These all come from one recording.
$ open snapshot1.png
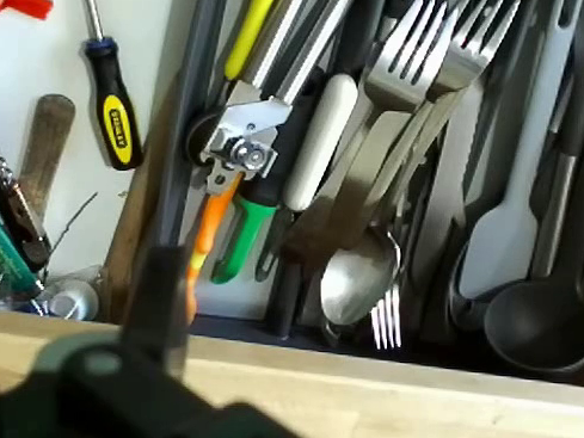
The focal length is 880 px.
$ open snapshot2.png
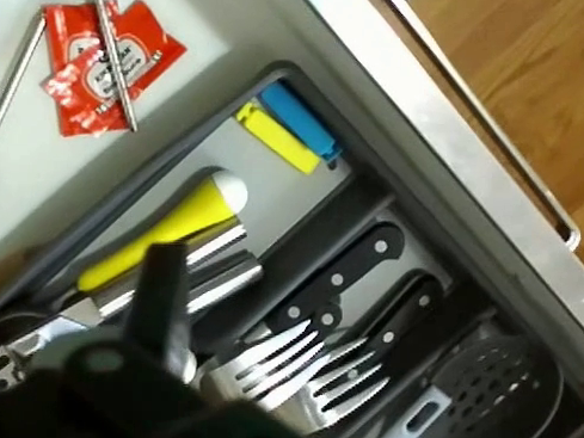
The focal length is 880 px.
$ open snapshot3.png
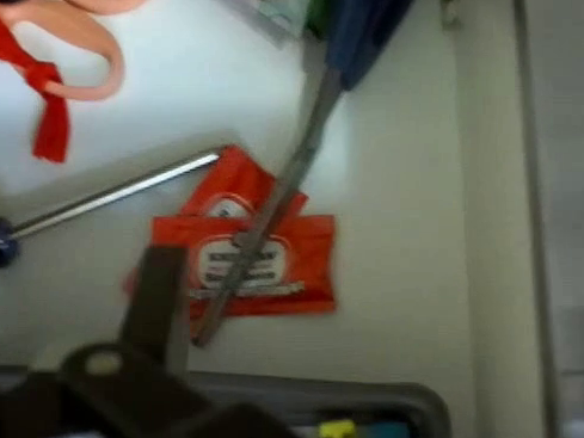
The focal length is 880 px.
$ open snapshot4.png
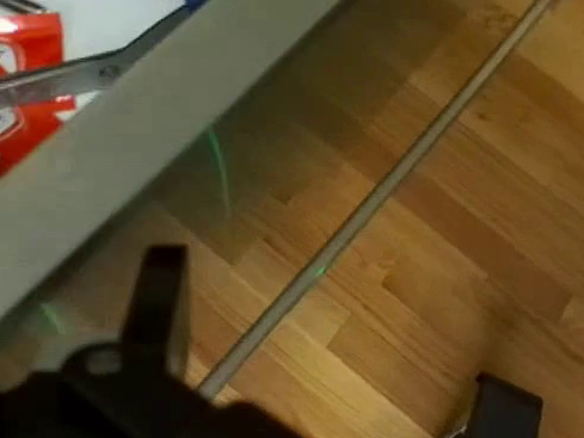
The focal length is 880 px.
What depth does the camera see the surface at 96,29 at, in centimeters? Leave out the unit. 35.2
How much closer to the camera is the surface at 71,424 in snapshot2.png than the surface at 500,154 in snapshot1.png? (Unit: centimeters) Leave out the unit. 53.5
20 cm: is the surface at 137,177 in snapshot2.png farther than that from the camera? Yes.
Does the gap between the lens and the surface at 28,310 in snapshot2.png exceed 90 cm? No.
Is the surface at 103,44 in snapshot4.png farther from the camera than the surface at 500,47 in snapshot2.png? No.
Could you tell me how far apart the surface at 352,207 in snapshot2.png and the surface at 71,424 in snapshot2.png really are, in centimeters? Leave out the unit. 42.7
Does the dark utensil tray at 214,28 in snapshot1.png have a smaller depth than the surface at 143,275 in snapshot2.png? No.
